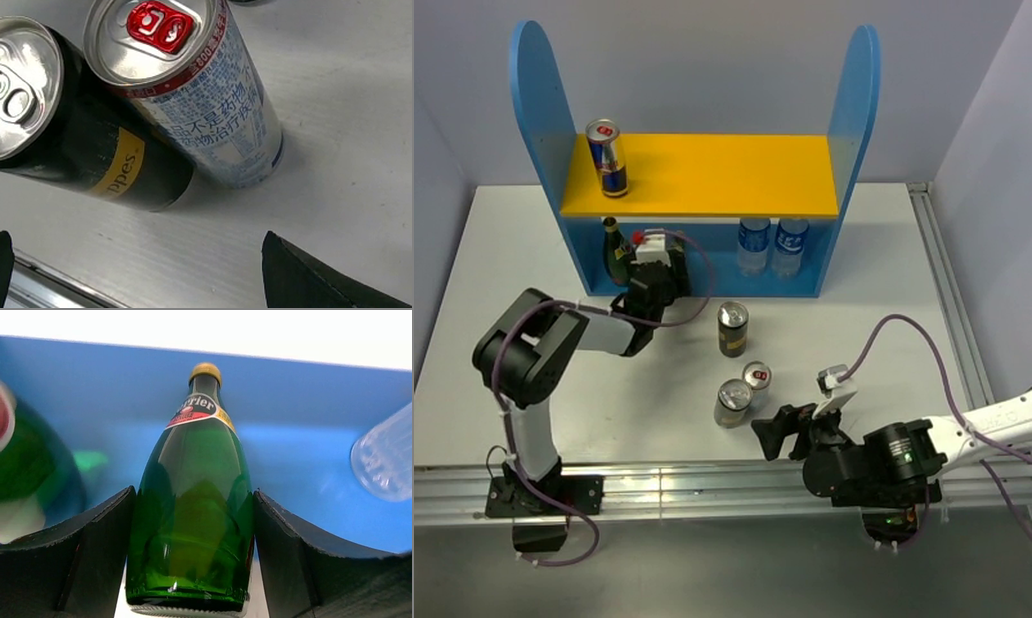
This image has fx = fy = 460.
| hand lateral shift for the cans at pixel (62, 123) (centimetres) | 2.6 to the left |
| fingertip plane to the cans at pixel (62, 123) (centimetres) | 3.7 |
